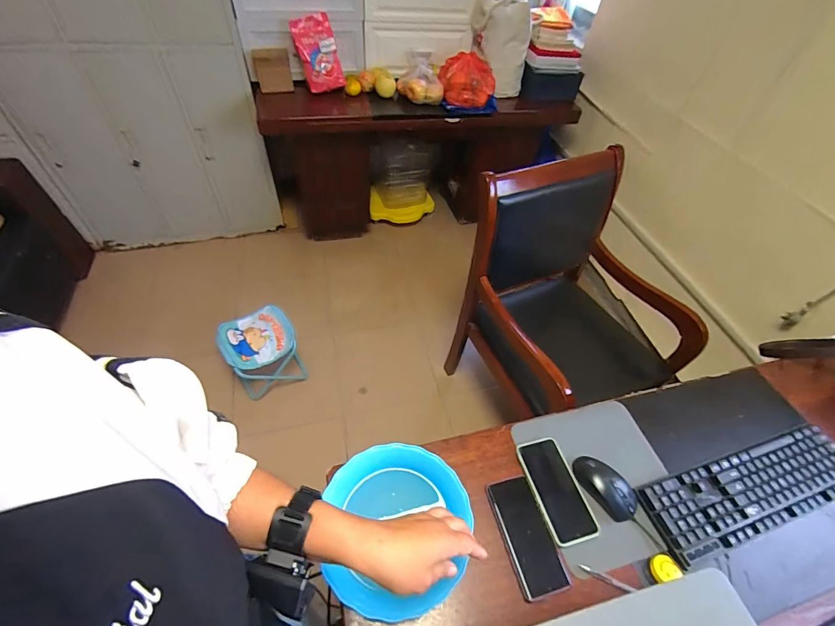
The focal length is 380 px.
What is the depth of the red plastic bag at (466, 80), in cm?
157.9
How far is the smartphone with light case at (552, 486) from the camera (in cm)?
65.1
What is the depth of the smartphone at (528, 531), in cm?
60.4
